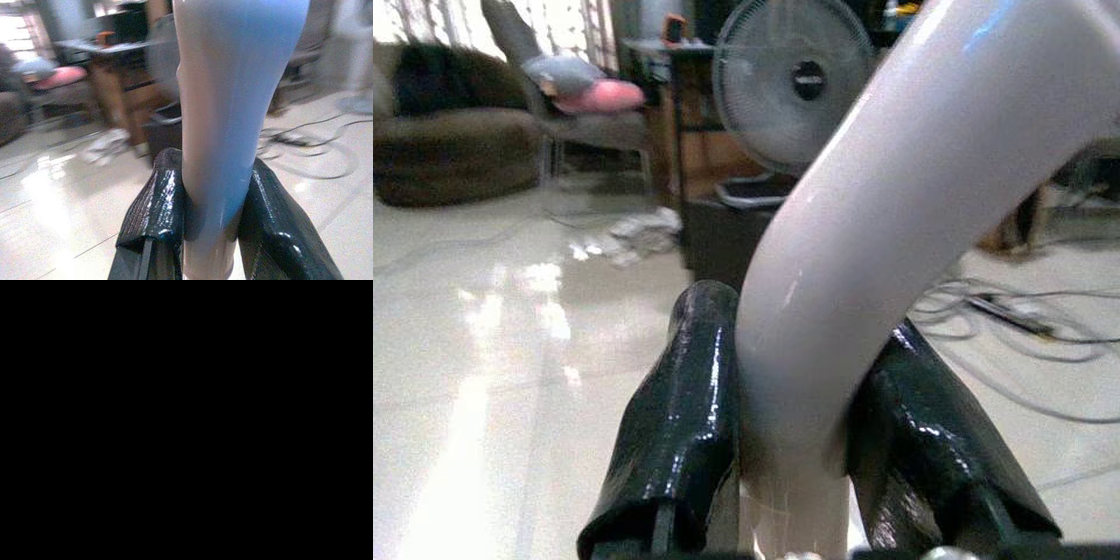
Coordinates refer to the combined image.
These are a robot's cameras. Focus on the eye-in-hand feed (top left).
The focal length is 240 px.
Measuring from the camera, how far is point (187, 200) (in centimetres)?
6.8

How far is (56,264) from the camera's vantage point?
0.903m

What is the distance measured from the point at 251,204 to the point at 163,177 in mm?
27

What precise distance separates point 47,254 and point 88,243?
16.3cm

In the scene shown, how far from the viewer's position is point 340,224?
0.957 metres

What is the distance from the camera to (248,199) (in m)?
0.070

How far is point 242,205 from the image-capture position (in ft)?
0.224

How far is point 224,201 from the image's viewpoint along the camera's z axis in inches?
2.49

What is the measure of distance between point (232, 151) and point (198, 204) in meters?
0.020

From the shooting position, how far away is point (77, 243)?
3.193ft

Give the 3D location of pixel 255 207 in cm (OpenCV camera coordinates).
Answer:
(1.8, 1.8, 6.4)

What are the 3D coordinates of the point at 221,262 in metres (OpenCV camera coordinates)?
(0.011, 0.044, 0.085)

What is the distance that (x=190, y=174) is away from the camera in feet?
0.213
